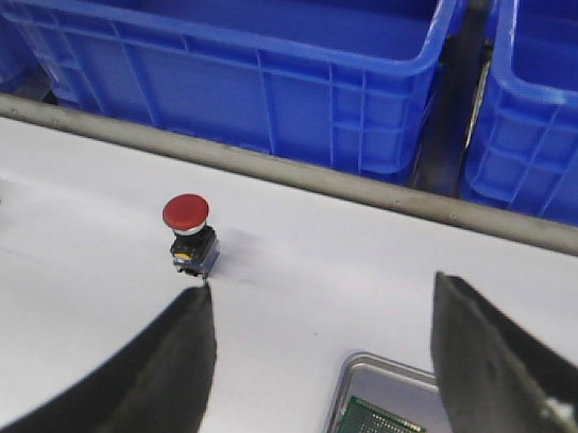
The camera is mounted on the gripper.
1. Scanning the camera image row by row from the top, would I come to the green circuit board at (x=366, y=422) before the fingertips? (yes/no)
no
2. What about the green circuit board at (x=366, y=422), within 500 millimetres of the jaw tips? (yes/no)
yes
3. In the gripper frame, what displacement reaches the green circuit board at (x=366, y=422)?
right by 35 millimetres, down by 232 millimetres and forward by 200 millimetres
